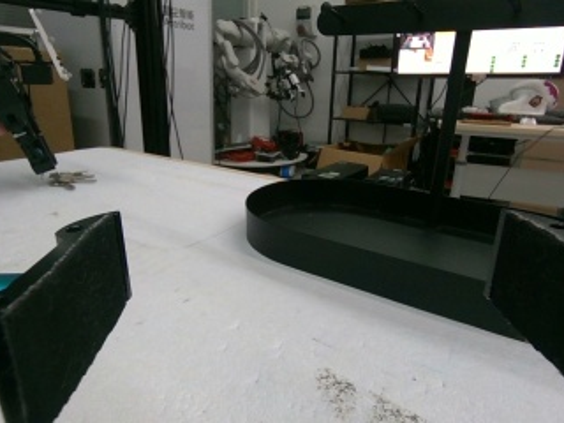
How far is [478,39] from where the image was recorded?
147.2 centimetres

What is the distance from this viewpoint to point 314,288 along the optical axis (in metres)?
0.26

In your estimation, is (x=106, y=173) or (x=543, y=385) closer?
(x=543, y=385)

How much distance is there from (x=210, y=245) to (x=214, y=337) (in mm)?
117

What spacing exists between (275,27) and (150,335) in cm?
348.5

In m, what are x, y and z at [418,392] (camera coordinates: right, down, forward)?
(0.062, 0.082, 0.176)

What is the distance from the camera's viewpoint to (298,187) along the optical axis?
402 mm

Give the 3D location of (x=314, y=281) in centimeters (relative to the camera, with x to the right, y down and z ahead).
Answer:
(2.2, 4.8, 26.6)

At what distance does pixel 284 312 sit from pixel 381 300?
0.06 m

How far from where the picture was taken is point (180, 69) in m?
2.44

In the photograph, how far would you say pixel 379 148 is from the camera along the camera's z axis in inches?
108.13

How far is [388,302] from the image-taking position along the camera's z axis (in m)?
0.24

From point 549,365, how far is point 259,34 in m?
3.01

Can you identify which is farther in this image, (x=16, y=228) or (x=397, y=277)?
(x=16, y=228)

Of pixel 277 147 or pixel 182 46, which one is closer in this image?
pixel 182 46

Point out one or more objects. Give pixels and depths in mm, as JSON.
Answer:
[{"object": "black oval tray", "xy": [385, 238], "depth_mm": 341}]

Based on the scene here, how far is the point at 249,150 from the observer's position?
10.155 ft

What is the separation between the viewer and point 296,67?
3093 millimetres
